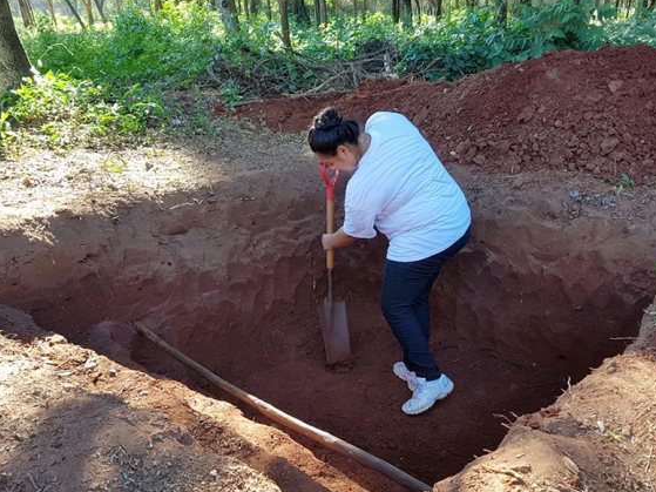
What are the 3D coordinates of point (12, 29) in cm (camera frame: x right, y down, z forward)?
(-289, -198, 524)

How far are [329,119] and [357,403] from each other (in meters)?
2.16

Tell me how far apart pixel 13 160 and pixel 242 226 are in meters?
1.76

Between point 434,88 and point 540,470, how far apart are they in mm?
4130

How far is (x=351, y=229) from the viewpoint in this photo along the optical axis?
316cm

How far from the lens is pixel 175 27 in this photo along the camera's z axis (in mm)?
8938

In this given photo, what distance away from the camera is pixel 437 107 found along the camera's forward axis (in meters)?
5.00

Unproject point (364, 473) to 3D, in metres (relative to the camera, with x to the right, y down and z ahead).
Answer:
(0.22, 1.37, 3.30)

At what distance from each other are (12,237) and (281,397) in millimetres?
2061

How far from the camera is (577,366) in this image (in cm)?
378

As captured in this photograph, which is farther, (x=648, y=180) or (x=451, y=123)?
(x=451, y=123)

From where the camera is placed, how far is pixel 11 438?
7.26ft

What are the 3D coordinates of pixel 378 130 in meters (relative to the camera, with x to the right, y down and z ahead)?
(0.29, -0.65, 3.09)

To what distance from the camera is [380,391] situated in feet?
13.5

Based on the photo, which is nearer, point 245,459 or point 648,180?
point 245,459

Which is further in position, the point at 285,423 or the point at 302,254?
the point at 302,254

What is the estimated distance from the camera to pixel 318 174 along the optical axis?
4.57 meters

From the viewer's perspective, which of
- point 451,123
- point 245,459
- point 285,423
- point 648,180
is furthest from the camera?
point 451,123

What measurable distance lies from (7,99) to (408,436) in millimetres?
4430

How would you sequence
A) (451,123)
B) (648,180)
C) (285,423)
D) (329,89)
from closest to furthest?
(285,423), (648,180), (451,123), (329,89)

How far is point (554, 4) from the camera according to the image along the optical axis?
6146 mm

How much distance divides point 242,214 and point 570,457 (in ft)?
9.68

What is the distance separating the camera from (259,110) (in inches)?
230
